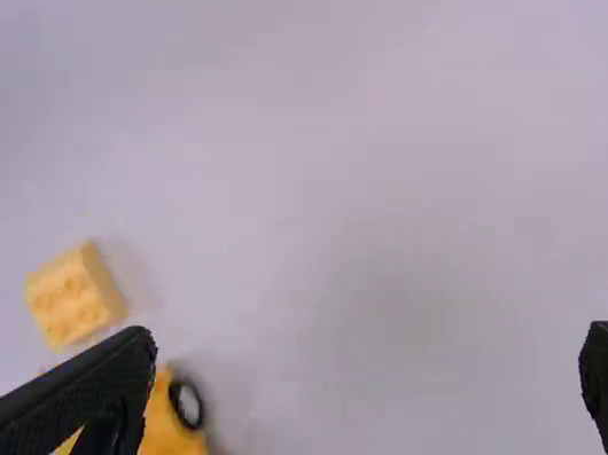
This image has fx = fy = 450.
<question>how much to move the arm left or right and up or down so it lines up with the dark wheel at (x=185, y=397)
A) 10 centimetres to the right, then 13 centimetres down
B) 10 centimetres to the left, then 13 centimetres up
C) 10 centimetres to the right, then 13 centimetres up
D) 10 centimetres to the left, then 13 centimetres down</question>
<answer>D</answer>
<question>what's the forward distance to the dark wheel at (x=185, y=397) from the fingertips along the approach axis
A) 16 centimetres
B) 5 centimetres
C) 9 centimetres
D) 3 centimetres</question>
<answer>C</answer>
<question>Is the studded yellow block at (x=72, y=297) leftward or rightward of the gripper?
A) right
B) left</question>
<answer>B</answer>
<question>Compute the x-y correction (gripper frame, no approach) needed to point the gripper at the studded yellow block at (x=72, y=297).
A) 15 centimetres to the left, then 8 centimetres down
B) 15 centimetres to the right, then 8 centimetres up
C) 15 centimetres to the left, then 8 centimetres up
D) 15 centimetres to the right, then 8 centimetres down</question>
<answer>A</answer>
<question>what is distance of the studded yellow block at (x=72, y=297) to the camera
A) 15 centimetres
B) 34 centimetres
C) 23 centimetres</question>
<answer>C</answer>
